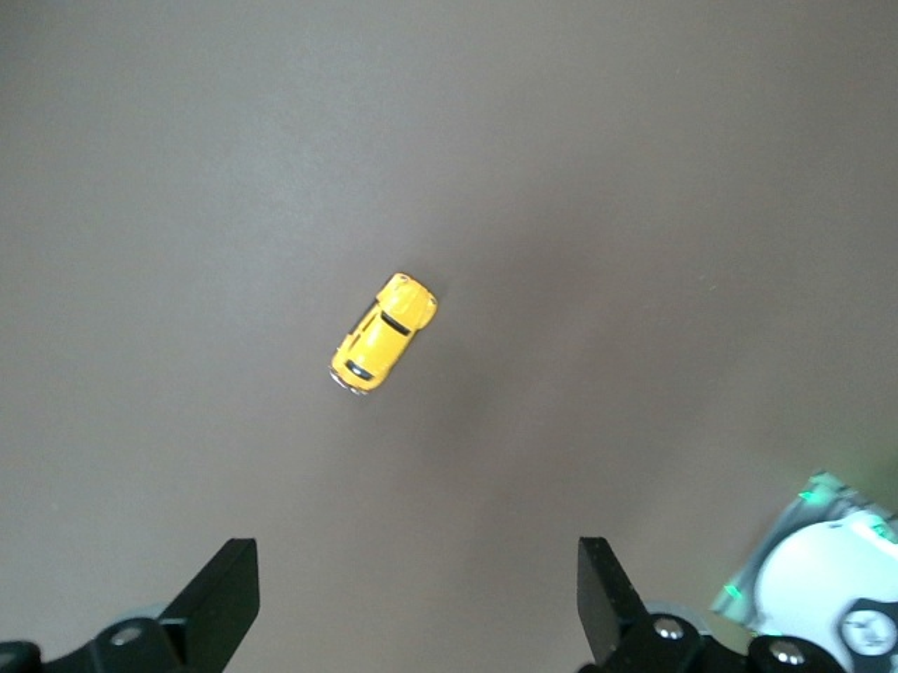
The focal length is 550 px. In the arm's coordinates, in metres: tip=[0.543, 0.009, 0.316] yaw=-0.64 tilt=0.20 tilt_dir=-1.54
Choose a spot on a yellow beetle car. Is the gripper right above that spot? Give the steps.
Yellow beetle car: at (403, 307)
Where the gripper would land: (396, 335)
Offset right in the image ≈ 0.007 m
Offset up in the image ≈ 0.022 m
Image right, in the arm's axes = (cos(yaw), sin(yaw)) = (cos(-0.64), sin(-0.64)) = (0.802, -0.597)
Image up, in the arm's axes = (-sin(yaw), cos(yaw)) = (0.597, 0.802)
Move = offset right * image right + offset up * image up = 0.007 * (0.802, -0.597) + 0.022 * (0.597, 0.802) = (0.019, 0.013) m
Goal = tip + move = (0.543, 0.009) + (0.019, 0.013) = (0.562, 0.022) m
Distance to move = sqrt(0.019^2 + 0.013^2) = 0.023 m
Lined up (within 0.02 m)? 0.023 >= 0.02, so no
